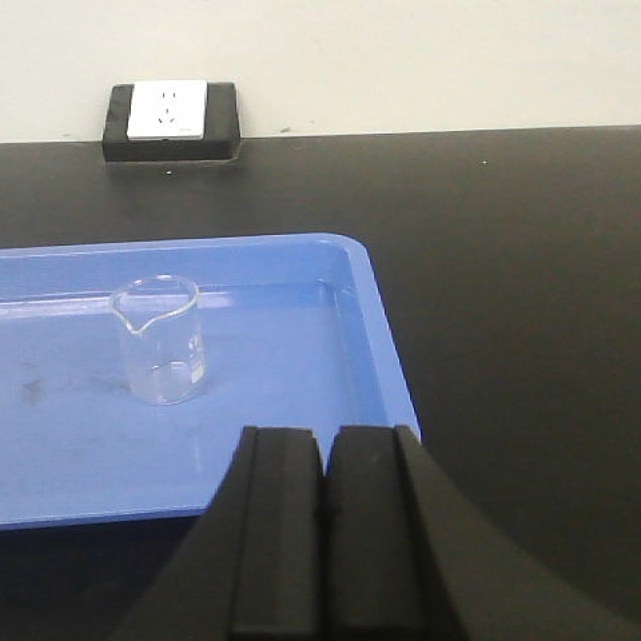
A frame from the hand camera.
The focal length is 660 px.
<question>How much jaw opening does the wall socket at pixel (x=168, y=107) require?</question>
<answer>8.4 centimeters</answer>
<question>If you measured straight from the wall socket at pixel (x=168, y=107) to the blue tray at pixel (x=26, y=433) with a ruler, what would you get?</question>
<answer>48.1 centimeters</answer>
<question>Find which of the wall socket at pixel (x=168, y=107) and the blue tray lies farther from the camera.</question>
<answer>the wall socket</answer>
